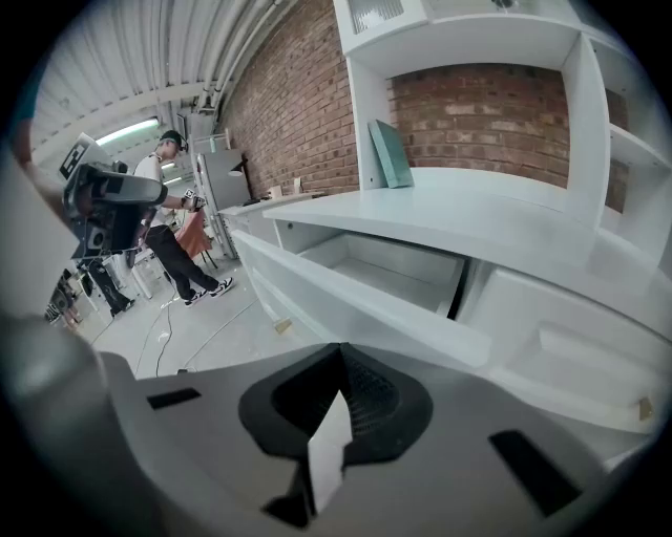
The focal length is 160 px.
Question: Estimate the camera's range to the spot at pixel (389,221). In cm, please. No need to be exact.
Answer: approximately 14 cm

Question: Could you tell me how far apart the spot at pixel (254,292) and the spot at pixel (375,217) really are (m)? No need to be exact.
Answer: approximately 1.45 m

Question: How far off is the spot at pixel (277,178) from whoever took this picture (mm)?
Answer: approximately 1443 mm

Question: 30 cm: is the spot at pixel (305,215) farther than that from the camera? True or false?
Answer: false

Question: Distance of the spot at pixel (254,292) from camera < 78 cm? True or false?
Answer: false

